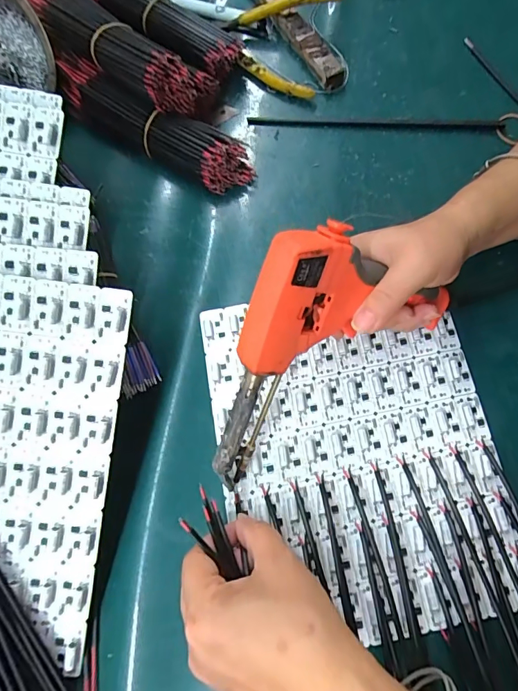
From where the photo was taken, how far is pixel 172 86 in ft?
1.12

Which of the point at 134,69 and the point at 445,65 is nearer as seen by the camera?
the point at 134,69

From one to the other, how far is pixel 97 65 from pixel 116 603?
16.13 inches

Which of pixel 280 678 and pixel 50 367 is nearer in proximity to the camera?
pixel 280 678

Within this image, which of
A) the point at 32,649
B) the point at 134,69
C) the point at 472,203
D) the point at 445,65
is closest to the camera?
the point at 472,203

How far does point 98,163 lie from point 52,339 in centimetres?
18.6

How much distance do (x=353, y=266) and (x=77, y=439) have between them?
0.667 ft

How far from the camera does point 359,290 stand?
259 mm

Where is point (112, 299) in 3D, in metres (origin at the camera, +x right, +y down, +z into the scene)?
(-0.090, -0.031, 0.284)

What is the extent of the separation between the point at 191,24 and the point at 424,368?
36.9cm

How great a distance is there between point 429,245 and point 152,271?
0.22 metres

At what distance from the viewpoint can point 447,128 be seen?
14.69 inches

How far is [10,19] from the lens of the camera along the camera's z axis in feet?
1.20

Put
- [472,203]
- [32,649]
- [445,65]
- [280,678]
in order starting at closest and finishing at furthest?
1. [280,678]
2. [472,203]
3. [32,649]
4. [445,65]

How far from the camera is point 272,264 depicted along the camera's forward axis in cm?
23.4

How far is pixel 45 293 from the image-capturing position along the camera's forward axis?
0.933 feet

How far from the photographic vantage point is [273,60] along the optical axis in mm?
402

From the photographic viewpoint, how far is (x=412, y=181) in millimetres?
367

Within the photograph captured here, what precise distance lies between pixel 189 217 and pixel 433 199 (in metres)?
0.22

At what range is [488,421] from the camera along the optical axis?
0.31 meters

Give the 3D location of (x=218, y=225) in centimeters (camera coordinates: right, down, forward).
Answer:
(-3.2, -10.3, 36.3)

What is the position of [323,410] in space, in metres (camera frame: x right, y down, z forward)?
(0.051, 0.047, 0.328)

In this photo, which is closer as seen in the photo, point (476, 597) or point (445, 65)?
point (476, 597)
